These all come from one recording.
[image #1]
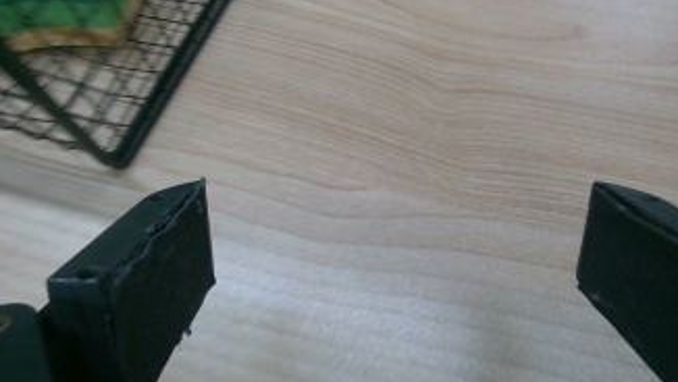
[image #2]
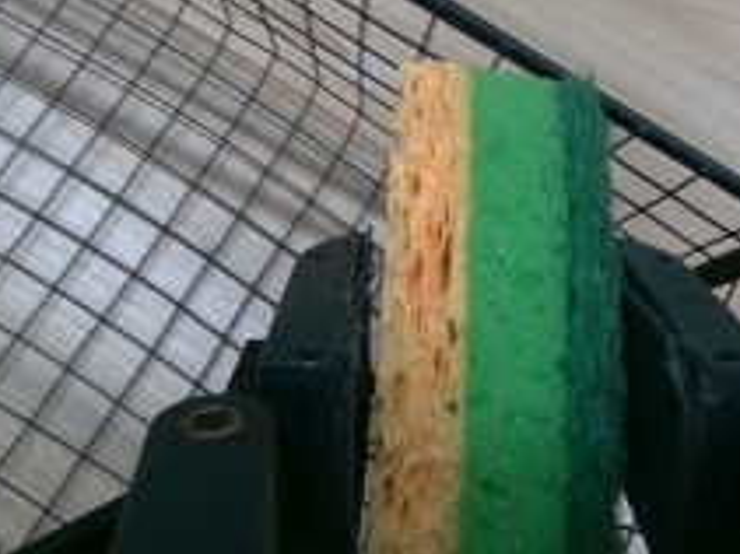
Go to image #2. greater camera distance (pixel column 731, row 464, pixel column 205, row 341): Pixel column 205, row 341
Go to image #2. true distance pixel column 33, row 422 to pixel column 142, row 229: 4.8 cm
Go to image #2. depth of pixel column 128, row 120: 18.9 cm
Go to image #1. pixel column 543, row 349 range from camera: 12.5 cm
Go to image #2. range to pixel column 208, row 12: 19.8 cm
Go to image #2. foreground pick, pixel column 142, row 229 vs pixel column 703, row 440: Pixel column 703, row 440
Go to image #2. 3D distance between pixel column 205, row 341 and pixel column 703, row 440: 12.8 cm
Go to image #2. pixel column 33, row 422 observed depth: 17.0 cm
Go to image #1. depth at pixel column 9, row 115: 17.3 cm
